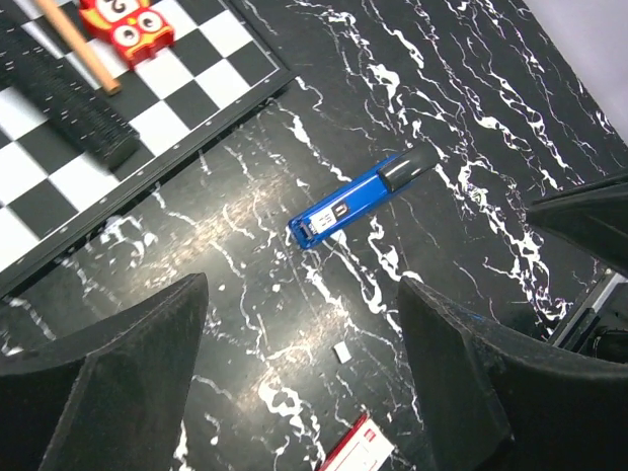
Depth order question: does point (136, 459) come after point (247, 434) going away from the camera? Answer yes or no.
=> No.
Give an estimate of the distance between point (247, 434) and point (355, 16). No need to be exact. Don't use digits.
=> Forty-four centimetres.
For point (259, 178) and point (17, 270), which is farther from the camera?
=> Point (259, 178).
Which is nearest the camera out of point (355, 16) and point (98, 441)?
=> Point (98, 441).
